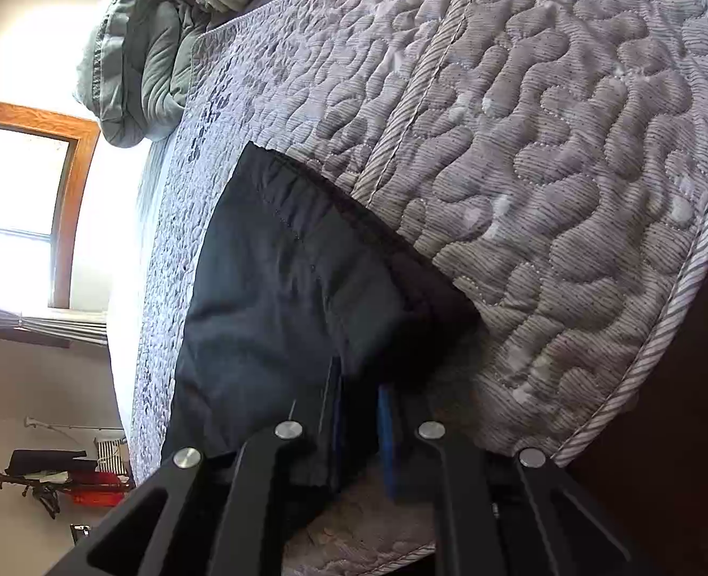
Question: Estimate depth: the spot at (295, 262). Answer in a sentence.
Answer: From where the picture was taken, the spot at (295, 262) is about 0.177 m away.

Question: Say the depth of the spot at (326, 165). Answer in a sentence.
Answer: The spot at (326, 165) sits 0.203 m from the camera.

Question: The spot at (574, 291) vs the spot at (123, 340), which is nearer the lens? Answer in a sentence.
Answer: The spot at (574, 291) and the spot at (123, 340) differ in depth, and the closer of them is the spot at (574, 291).

Question: Of the spot at (399, 342) and the spot at (292, 452), which lies nearer to the camera? Answer in a sentence.
Answer: The spot at (399, 342) and the spot at (292, 452) differ in depth, and the closer of them is the spot at (292, 452).

Question: 0.1 m — is the spot at (310, 463) closer than that to the camera? Return a boolean.
Answer: True

Question: Calculate the distance from the spot at (326, 165) to the spot at (292, 452). Answer in a sentence.
Answer: The spot at (292, 452) lies at a distance from the spot at (326, 165) of about 0.178 m.

Question: Could you tell me how far apart the spot at (399, 342) and the spot at (295, 262) really are? Answer in a sentence.
Answer: A straight line from the spot at (399, 342) to the spot at (295, 262) would be 0.082 m long.

Question: how far apart the spot at (574, 291) and the spot at (123, 340)
Answer in a sentence.
Answer: From the spot at (574, 291) to the spot at (123, 340) it is 1.430 m.

